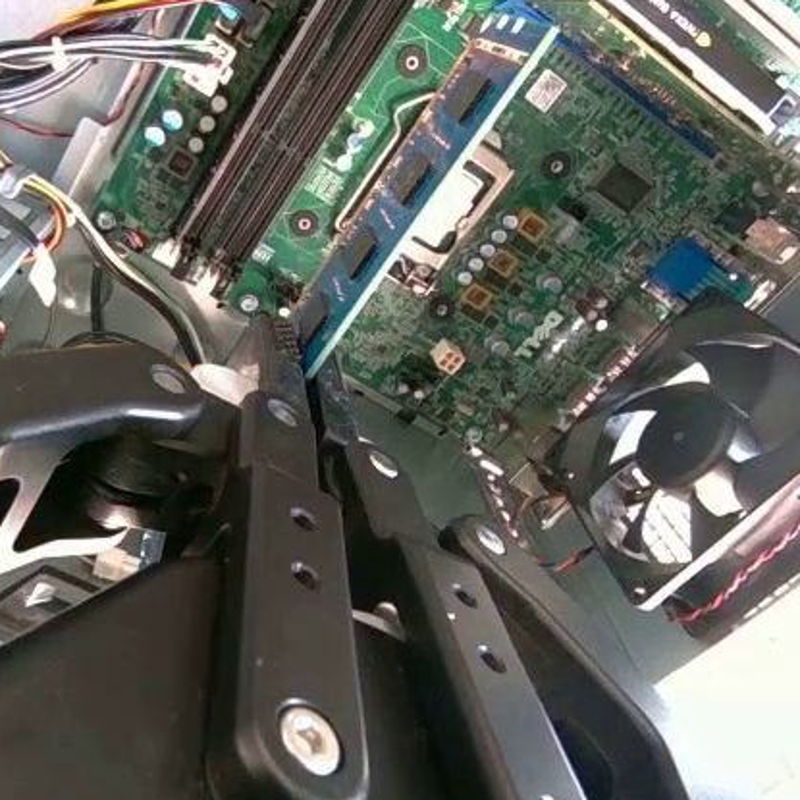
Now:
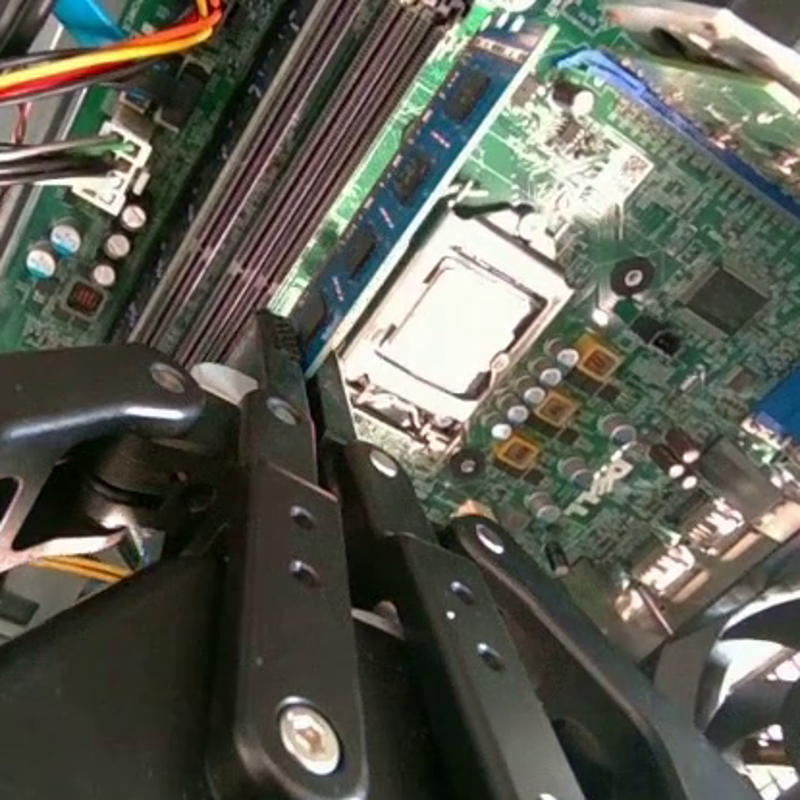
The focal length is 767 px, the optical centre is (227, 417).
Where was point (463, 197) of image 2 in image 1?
[435, 100]
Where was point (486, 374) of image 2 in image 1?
[453, 234]
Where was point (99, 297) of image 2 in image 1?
[190, 163]
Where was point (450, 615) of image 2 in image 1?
on the gripper
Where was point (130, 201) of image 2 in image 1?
[218, 91]
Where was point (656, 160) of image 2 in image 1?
[568, 81]
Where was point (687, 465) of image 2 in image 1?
[600, 312]
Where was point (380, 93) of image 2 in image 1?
[381, 27]
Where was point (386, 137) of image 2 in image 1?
[386, 58]
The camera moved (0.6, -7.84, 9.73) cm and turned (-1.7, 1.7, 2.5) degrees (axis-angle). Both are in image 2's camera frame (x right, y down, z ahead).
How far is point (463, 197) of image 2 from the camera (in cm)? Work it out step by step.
In image 1: (435, 100)
Lens distortion: small
Corrected for the turn = (435, 100) rotated by (1.7, -1.7, -2.5) degrees = (399, 67)
Parallax in y = 67 − 197 = -130 px
Pixels from centre = 67 − 417 = -350 px
Depth = (focal length × move down − pixels from centre × move ahead) ÷ parallax = (767 × (-7.84) − (-350) × 9.73) ÷ (-130) = (-6013.28 − (-3405.5)) ÷ (-130) = -2607.78 ÷ (-130) = 20.1 cm
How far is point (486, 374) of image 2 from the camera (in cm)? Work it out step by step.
In image 1: (453, 234)
Lens distortion: small
Corrected for the turn = (453, 234) rotated by (1.7, -1.7, -2.5) degrees = (421, 202)
Parallax in y = 202 − 374 = -172 px
Pixels from centre = 202 − 417 = -215 px
Depth = (focal length × move down − pixels from centre × move ahead) ÷ parallax = (767 × (-7.84) − (-215) × 9.73) ÷ (-172) = (-6013.28 − (-2091.95)) ÷ (-172) = -3921.33 ÷ (-172) = 22.8 cm
